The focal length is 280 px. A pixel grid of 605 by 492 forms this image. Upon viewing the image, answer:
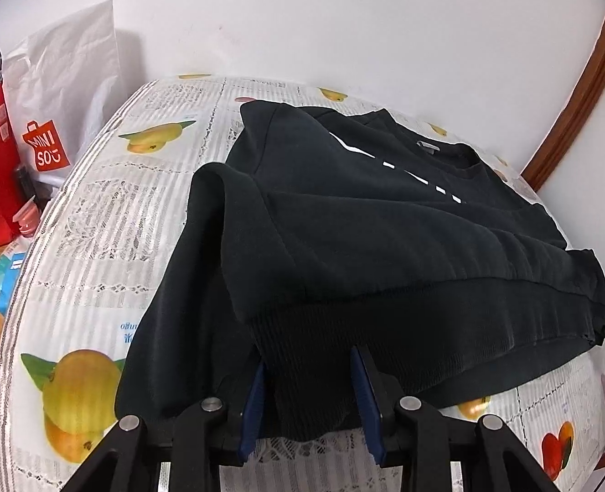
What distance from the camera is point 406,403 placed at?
6.8 centimetres

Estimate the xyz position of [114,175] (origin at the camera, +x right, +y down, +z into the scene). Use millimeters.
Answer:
(-159, -64, 196)

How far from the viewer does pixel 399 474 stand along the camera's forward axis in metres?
0.104

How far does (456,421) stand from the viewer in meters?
0.061

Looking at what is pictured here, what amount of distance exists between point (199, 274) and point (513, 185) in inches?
24.08

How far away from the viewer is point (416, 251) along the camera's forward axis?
143 mm

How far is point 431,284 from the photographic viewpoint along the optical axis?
0.138m

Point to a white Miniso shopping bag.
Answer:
[59, 99]

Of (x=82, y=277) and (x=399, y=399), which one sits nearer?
(x=399, y=399)

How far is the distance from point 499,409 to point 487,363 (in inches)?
1.52

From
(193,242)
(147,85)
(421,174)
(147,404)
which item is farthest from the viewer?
(147,85)

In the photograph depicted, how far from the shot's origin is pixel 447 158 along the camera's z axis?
0.370 m

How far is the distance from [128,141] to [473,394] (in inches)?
14.27

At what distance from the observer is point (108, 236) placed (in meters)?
0.160

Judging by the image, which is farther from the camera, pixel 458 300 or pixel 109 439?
pixel 458 300

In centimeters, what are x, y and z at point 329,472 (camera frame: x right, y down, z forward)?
(1.3, 10.8, 10.3)

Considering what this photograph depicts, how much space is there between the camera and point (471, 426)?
0.059 metres

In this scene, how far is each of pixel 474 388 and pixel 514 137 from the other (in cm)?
72.9
